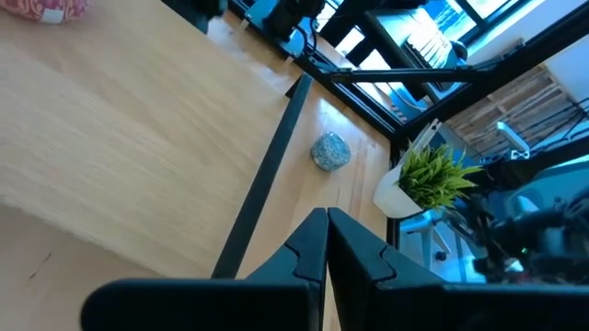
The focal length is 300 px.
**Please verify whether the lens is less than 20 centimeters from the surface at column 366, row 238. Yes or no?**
yes

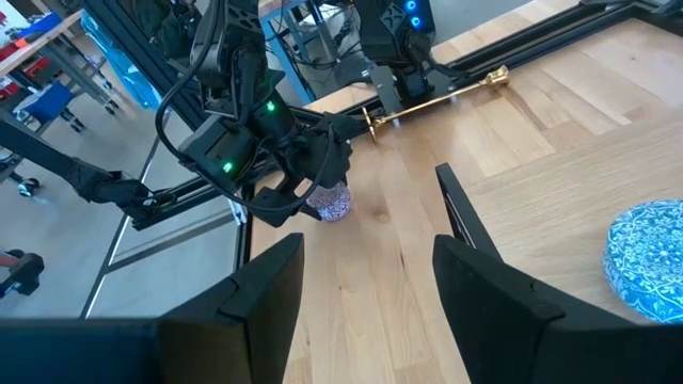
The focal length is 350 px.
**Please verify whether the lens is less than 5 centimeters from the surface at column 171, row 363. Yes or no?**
yes

